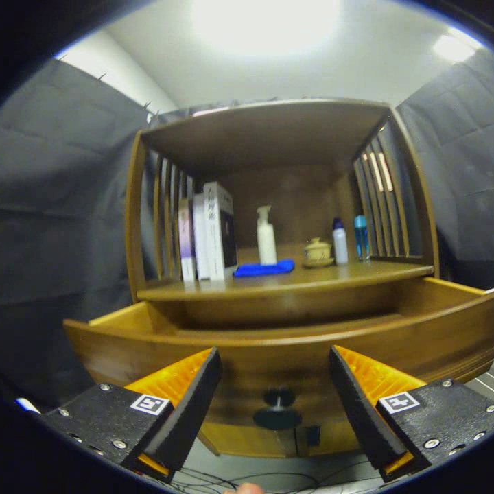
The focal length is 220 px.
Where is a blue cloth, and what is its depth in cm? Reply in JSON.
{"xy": [264, 268], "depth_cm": 53.1}
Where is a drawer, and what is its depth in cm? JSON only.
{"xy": [294, 346], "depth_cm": 14.7}
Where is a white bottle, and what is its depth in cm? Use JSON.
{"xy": [266, 237], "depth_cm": 57.6}
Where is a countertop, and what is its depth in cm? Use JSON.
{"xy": [287, 283], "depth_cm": 35.9}
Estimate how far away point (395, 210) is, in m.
0.444
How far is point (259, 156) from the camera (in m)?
0.572
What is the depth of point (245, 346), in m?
0.149
